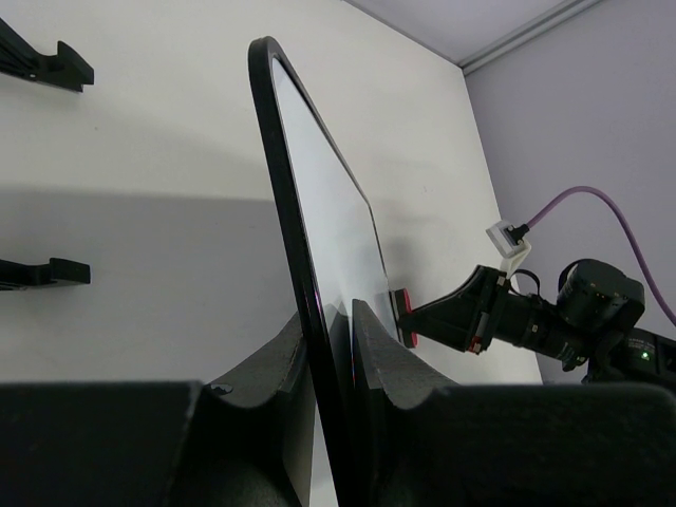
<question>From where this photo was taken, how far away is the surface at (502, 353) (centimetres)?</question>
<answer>74.1</answer>
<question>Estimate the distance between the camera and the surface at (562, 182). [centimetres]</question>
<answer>85.2</answer>
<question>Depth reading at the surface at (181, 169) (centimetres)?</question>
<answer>35.7</answer>
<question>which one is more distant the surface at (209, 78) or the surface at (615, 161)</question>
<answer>surface at (615, 161)</answer>
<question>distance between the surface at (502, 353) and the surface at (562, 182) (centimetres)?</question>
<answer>38.6</answer>
